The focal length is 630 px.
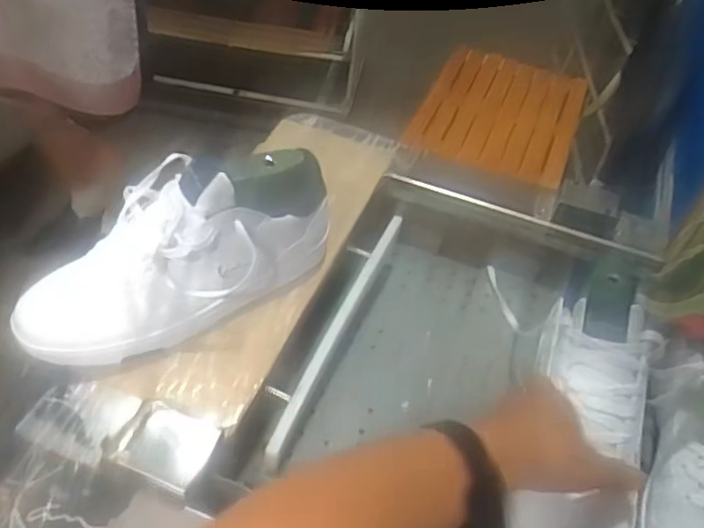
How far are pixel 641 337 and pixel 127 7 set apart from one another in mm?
1037

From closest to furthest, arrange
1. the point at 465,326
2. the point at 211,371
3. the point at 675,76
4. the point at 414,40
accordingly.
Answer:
the point at 211,371, the point at 465,326, the point at 675,76, the point at 414,40

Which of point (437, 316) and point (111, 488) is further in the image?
point (437, 316)

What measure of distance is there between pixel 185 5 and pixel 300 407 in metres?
1.663

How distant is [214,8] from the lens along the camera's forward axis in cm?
186.8

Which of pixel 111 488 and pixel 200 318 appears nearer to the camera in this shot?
pixel 111 488

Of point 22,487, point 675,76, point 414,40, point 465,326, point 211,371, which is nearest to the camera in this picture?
point 22,487

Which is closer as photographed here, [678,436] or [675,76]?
[678,436]

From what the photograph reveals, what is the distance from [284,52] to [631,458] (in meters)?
1.573

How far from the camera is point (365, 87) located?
2185 mm

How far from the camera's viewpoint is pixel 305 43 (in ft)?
5.962

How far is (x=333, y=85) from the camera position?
1938mm

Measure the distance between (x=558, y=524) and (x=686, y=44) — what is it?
73.2 centimetres

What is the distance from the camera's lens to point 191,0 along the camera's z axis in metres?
1.864

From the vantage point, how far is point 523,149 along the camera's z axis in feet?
3.529

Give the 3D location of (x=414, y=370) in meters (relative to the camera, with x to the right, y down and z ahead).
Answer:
(0.065, 0.110, 0.646)

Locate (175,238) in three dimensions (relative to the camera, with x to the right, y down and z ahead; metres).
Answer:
(-0.149, -0.022, 0.528)

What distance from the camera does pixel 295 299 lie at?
23.87 inches

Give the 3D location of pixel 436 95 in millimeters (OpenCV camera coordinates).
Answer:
(153, -304, 1129)

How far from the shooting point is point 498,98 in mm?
1162

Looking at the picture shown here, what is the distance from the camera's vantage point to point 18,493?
46.5cm

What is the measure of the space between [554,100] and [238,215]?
2.776 ft

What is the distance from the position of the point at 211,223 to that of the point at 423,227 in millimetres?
333
